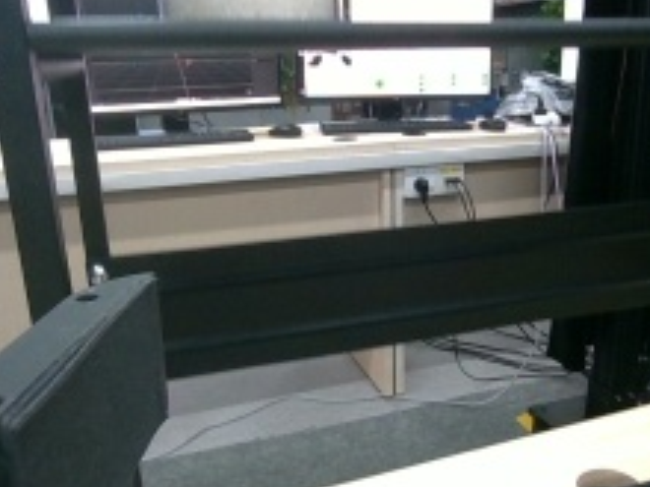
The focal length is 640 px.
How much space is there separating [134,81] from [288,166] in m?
0.57

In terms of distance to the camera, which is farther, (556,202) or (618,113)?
(556,202)

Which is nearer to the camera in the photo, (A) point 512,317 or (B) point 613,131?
(A) point 512,317

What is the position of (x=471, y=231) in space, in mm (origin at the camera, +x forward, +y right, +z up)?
(303, 71, 6)

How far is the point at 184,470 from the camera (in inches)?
60.74

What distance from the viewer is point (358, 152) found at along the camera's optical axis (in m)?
1.60

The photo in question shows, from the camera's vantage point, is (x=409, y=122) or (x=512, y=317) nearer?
(x=512, y=317)

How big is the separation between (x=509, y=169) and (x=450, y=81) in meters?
0.37

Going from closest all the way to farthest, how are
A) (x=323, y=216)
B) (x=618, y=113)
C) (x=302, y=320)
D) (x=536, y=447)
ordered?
(x=302, y=320) < (x=536, y=447) < (x=618, y=113) < (x=323, y=216)

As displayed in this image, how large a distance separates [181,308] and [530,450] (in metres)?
0.32

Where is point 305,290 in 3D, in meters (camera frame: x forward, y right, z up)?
(0.291, -0.008, -0.021)

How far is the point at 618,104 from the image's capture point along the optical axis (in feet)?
4.33

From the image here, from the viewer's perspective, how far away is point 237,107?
188.8 cm

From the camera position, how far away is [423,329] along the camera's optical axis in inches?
12.43

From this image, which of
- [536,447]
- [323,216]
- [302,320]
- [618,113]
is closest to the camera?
[302,320]

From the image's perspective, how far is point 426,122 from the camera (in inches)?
75.01

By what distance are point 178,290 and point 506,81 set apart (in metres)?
1.89

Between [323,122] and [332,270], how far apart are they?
5.613ft

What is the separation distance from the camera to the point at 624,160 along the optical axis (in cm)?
132.9

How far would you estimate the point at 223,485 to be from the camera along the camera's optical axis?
4.878 ft

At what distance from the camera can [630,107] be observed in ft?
4.23

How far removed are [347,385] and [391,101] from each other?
875mm

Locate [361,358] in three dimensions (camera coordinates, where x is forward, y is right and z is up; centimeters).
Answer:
(202.6, 12.1, -36.6)
